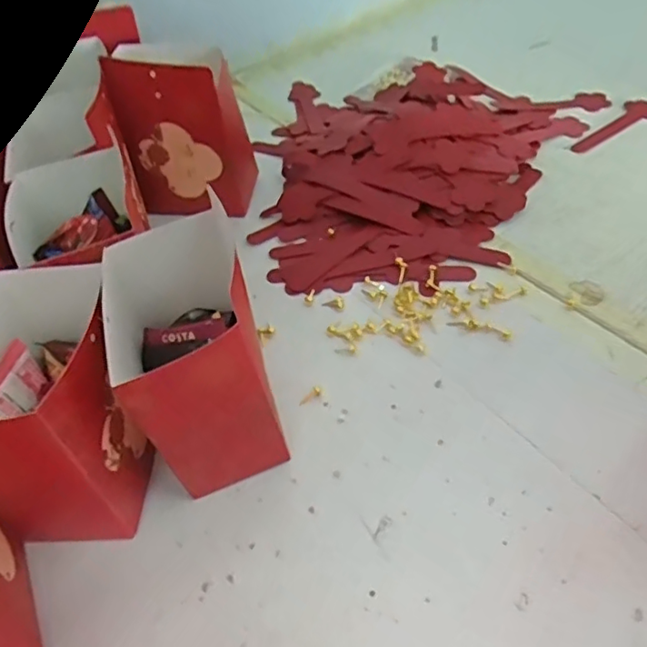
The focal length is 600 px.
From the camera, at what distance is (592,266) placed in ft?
1.54

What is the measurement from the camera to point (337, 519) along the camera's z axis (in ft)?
1.16

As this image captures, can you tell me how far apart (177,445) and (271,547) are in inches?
3.37

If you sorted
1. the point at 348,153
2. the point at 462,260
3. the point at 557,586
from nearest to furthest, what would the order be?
1. the point at 557,586
2. the point at 462,260
3. the point at 348,153

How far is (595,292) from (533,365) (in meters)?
0.09

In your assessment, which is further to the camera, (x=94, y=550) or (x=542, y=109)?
(x=542, y=109)

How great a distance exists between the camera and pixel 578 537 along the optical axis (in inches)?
13.15

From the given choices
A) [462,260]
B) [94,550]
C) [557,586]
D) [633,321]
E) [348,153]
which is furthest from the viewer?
[348,153]

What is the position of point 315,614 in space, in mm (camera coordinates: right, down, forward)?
(-4, 156, 321)

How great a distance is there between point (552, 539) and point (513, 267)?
0.22 metres

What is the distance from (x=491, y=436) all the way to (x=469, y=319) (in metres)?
0.10

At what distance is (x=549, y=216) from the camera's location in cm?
51.7

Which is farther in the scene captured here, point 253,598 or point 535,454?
point 535,454

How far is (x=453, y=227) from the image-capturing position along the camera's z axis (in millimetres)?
508

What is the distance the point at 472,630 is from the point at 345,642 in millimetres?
66

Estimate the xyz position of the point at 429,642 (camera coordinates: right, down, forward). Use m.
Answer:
(0.055, 0.164, 0.308)

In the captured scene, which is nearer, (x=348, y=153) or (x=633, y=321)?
(x=633, y=321)

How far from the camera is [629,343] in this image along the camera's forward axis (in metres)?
0.42

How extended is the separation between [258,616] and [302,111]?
52.0cm

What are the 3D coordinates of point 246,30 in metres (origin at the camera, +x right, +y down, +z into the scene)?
(-0.163, -0.621, 1.263)

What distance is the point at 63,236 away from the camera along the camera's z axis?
410mm

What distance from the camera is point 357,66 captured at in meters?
0.72

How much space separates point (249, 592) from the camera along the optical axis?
0.33m
